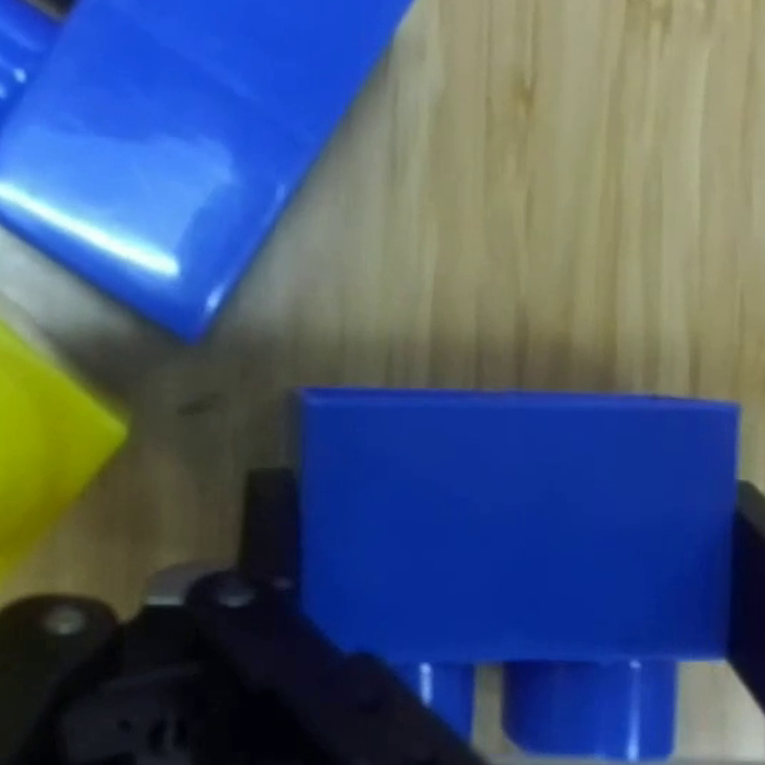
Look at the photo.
Does nudging the small squarish brick @ (x=515, y=530) on its right side, as the camera sees it, move it farther or closer, relative to the similar blue brick @ (x=177, y=102)?
Closer.
Cutting a strip off one side of this photo to lose the similar blue brick @ (x=177, y=102) but keep the small squarish brick @ (x=515, y=530), which side should I cut, left or right?
Left.
